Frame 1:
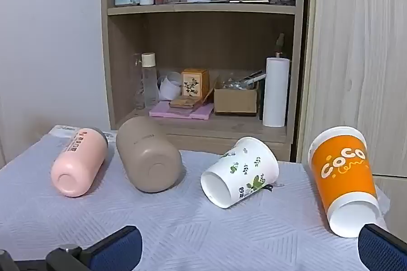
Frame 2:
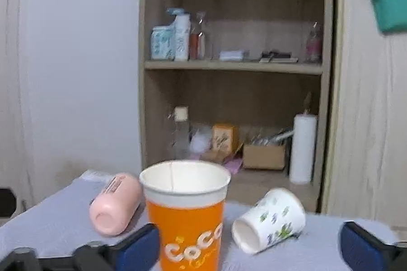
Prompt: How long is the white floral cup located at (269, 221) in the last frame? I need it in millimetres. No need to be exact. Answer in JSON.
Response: {"result_mm": 105}

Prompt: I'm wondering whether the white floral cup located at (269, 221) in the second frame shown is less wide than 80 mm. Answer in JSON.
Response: {"result": true}

